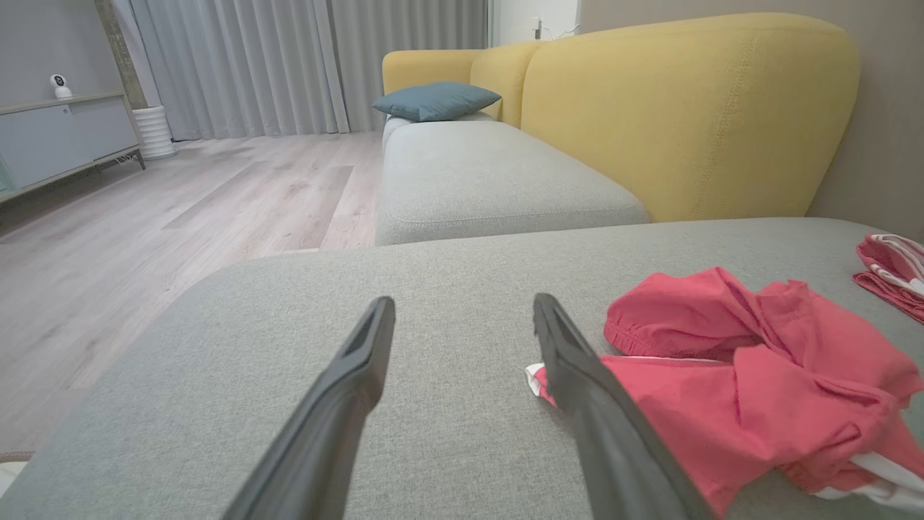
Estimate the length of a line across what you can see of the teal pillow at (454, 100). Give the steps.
Actual span ≈ 65.1 cm
Edges: (372, 106), (500, 97)
Span in the image = √((500 - 372)² + (106 - 97)²) = 128 px
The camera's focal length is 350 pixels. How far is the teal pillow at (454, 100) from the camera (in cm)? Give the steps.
Distance = focal length · actual span / span in the image = 350 · 65.1 / 128 = 178.0 cm
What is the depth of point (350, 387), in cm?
7.4
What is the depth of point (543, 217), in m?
0.68
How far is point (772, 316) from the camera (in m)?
0.21
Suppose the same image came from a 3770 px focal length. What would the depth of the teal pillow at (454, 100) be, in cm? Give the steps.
Distance = focal length · actual span / span in the image = 3770 · 65.1 / 128 = 1917.4 cm
